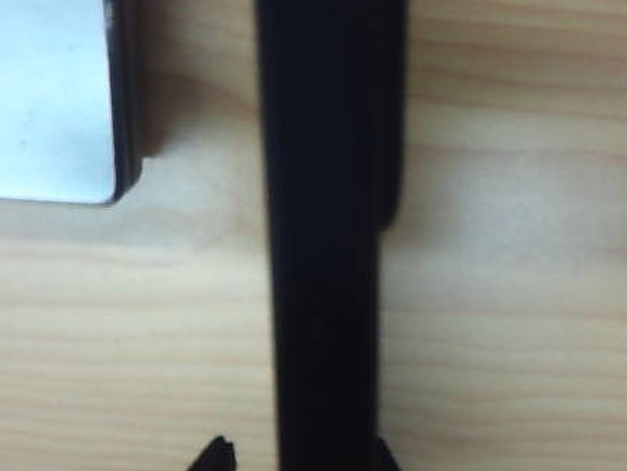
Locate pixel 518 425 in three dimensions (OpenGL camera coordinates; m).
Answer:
(0.052, -0.048, -0.162)

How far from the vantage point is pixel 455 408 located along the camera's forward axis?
0.161 meters

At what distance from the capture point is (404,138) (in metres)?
0.136

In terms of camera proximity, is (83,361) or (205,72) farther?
(83,361)

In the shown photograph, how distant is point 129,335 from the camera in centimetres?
16.0

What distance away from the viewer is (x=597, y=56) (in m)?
0.127

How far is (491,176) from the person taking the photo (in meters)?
0.138

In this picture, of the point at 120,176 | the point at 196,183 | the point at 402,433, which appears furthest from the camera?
the point at 402,433

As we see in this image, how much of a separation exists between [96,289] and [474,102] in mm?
95

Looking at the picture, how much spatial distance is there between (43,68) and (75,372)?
8.0 centimetres

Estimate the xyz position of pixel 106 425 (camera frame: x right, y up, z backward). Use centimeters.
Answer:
(-5.2, -4.8, -17.0)

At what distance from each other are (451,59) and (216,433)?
0.108m

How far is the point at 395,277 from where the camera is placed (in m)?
0.149

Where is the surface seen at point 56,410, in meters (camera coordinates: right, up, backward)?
(-0.063, -0.043, -0.169)

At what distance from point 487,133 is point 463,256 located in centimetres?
2.9

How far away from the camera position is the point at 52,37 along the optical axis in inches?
4.49

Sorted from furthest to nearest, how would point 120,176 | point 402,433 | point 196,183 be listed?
1. point 402,433
2. point 196,183
3. point 120,176

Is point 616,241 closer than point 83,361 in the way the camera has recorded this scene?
Yes

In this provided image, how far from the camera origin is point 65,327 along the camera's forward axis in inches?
6.30

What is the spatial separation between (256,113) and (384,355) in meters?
0.065

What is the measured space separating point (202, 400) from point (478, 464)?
0.072 metres

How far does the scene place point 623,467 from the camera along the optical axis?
0.165 metres
